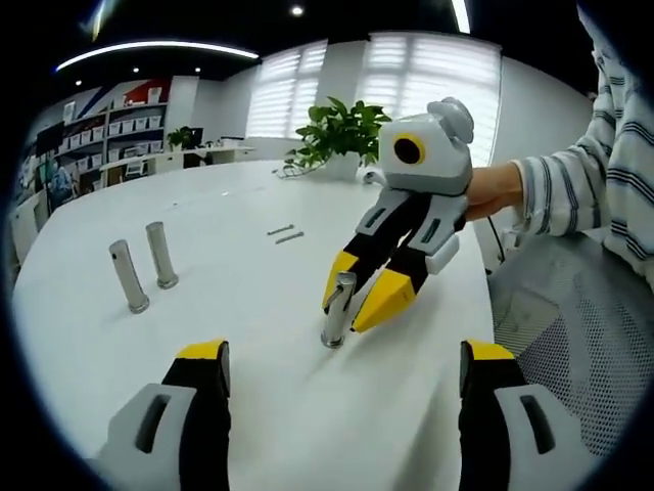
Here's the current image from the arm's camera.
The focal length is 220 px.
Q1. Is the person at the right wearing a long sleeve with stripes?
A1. Yes, a striped sleeve.

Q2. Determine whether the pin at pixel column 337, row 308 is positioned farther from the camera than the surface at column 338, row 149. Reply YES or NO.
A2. NO

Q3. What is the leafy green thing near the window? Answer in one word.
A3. Plant

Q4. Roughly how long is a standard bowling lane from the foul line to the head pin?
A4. About 18 metres (60 feet).

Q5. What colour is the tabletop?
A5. The tabletop is white.

